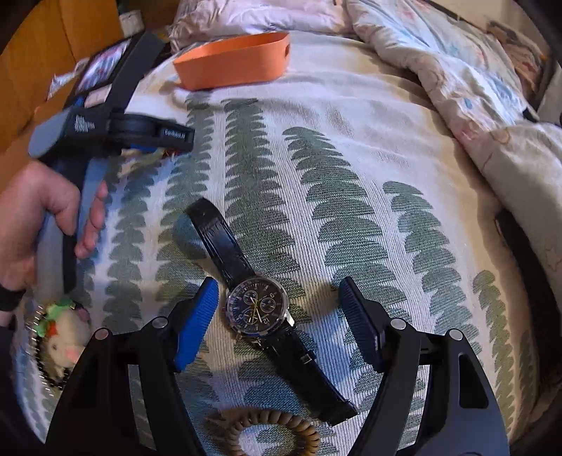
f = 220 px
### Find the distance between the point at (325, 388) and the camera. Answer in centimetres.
about 8.9 centimetres

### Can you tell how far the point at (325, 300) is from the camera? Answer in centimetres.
about 11.8 centimetres

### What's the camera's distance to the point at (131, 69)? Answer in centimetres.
about 9.5 centimetres

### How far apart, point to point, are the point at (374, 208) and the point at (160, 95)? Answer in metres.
about 0.399 metres

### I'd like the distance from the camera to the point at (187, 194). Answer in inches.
about 7.2 inches

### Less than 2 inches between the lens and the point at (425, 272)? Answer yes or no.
no

